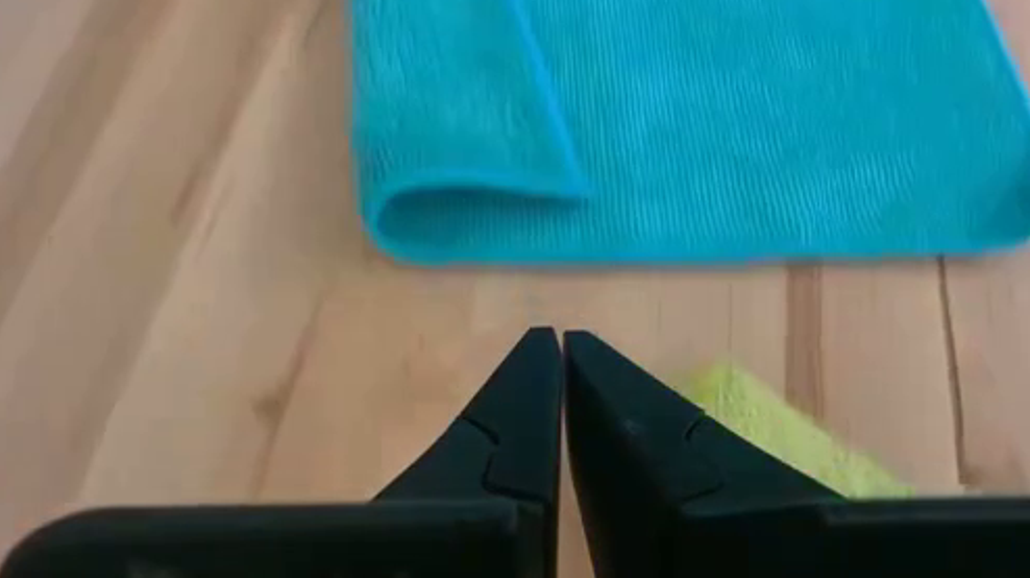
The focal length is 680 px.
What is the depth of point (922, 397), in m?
0.18
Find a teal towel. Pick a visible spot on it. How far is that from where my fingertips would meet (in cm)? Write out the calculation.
Where the fingertips would meet: pixel (579, 356), depth: about 10.9 cm
Teal towel: pixel (684, 74), depth: about 22.5 cm
Forward = object depth - fingertip depth = 22.5 - 10.9 = 11.6 cm
Right of the fingertips: about 4.6 cm
Down from the fingertips: about -7.4 cm
Straight-line distance = sqrt(forward^2 + right^2 + down^2) = sqrt(11.6^2 + 4.6^2 + (-7.4)^2) = 14.5 cm
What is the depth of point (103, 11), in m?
0.24
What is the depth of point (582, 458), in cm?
9.0
